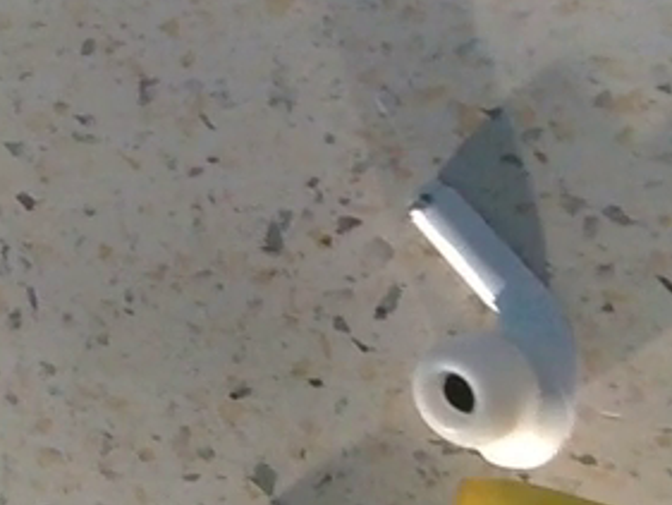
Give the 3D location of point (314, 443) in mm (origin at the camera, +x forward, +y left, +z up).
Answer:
(123, 3, -24)

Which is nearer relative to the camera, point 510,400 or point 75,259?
point 510,400

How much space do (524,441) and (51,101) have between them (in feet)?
0.237

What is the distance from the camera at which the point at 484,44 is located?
11.3 cm

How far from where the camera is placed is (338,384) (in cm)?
12.1

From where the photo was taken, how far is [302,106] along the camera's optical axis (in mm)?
117

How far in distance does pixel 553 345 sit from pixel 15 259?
70mm

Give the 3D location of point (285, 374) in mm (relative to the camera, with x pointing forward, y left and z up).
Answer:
(122, 7, -15)

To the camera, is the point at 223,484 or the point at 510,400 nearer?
the point at 510,400

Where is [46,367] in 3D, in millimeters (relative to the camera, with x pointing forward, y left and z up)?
(127, 40, -16)

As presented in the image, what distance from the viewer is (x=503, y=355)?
4.11 inches

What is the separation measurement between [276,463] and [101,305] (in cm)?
3.1

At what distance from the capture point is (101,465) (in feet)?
0.417

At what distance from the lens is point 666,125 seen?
0.367 feet

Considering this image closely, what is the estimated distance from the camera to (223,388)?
0.405 ft

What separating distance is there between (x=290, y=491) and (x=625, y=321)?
46 millimetres

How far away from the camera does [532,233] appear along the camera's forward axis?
0.115 meters

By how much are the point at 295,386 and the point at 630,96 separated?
2.08 inches

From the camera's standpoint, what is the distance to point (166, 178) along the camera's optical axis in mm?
121

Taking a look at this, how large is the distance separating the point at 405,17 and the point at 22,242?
5.9 cm
